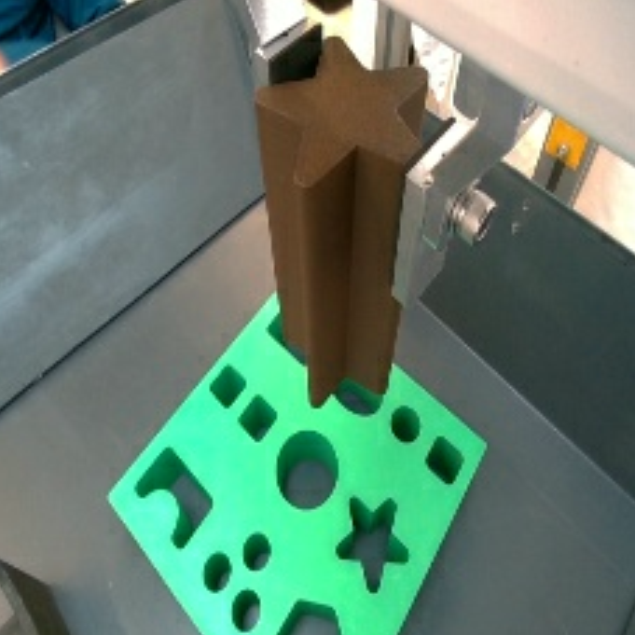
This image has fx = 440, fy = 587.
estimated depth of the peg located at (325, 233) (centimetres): 13
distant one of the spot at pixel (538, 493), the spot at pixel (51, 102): spot at pixel (51, 102)
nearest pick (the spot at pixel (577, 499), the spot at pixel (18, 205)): spot at pixel (577, 499)
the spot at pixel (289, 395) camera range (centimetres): 40
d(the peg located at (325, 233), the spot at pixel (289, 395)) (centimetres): 29
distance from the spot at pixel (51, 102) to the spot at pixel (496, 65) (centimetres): 54
